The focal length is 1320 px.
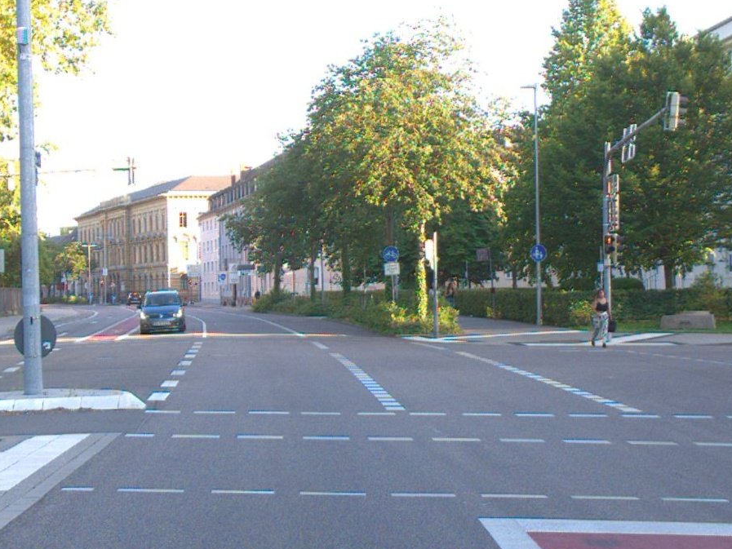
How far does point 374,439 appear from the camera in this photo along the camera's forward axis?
14.0 meters

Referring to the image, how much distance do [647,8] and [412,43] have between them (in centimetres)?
1128

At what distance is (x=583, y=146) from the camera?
163 ft

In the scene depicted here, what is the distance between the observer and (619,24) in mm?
57237

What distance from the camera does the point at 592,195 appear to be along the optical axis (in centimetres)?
4855

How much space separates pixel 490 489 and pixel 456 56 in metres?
37.0

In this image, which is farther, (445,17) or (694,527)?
(445,17)

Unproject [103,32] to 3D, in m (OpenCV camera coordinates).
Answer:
(-8.96, -7.87, 44.54)

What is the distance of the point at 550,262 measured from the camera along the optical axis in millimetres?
56696

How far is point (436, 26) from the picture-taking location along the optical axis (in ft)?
151

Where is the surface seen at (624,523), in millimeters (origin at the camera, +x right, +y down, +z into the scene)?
(1742, 1602, 8965)

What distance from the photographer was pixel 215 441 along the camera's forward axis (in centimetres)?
1338

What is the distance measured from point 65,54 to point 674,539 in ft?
126

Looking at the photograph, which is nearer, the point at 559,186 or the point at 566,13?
the point at 559,186

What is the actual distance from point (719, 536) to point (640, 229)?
134ft

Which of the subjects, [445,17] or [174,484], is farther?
[445,17]

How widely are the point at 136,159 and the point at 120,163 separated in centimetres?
57

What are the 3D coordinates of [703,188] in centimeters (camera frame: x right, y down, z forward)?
(1176, -287, 4680)

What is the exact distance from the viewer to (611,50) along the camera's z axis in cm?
5216

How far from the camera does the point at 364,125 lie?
146ft

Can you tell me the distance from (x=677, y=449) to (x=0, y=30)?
30735 millimetres

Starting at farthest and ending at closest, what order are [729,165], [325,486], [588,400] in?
1. [729,165]
2. [588,400]
3. [325,486]

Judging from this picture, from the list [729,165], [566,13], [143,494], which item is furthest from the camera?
[566,13]
